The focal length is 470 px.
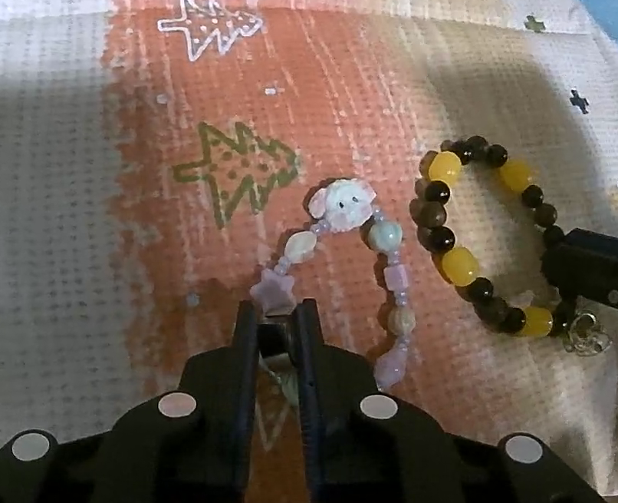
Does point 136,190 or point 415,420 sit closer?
point 415,420

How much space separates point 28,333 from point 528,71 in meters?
0.250

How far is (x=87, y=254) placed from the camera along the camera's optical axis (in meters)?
0.131

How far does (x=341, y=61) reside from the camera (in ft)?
0.598

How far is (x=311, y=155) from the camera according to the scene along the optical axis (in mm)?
163

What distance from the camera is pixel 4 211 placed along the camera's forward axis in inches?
4.98

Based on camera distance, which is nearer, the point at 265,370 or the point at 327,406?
the point at 327,406

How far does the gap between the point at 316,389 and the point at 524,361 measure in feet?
0.359

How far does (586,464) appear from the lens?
0.155 metres

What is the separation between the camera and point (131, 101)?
0.495ft

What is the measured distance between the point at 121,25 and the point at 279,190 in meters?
0.093

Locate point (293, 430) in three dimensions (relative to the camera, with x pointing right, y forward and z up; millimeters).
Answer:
(-4, 132, -53)

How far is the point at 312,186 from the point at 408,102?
0.061m

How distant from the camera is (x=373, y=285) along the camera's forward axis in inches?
6.09

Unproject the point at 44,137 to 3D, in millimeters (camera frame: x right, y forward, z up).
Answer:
(-89, 138, 37)

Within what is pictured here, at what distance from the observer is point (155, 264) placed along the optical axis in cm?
13.6

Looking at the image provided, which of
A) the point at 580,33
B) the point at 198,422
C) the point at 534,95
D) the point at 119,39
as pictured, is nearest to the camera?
the point at 198,422

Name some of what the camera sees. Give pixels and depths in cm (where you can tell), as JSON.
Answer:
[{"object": "pastel bead bracelet", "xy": [348, 224]}, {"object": "striped cloth", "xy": [37, 78], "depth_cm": 14.3}]
